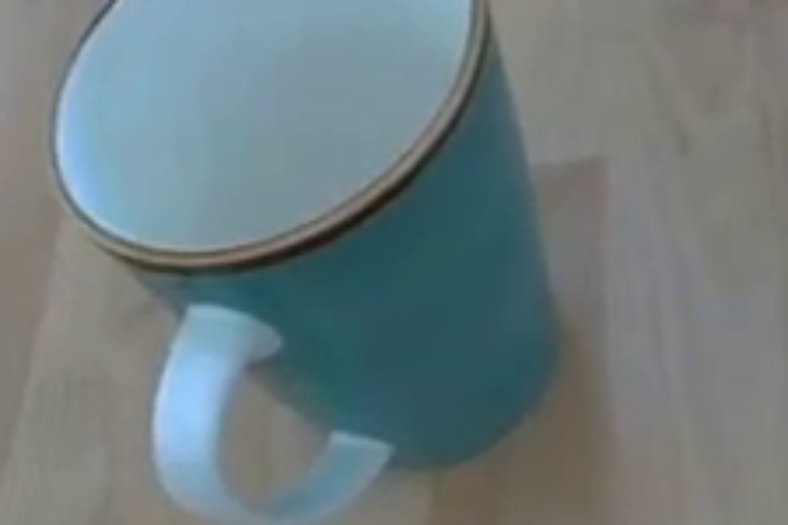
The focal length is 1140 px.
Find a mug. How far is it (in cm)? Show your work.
Location: (285, 145)
Opposite edges: (131, 268), (517, 132)
Span in the image = √((517 − 131)² + (268 − 132)²) = 409 px
True span ≈ 8.2 cm
Depth = focal length × true span ÷ span in the image = 1140 × 8.2 ÷ 409 = 22.9 cm
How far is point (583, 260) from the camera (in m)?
0.320
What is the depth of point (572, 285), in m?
0.318
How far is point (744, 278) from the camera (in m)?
0.300
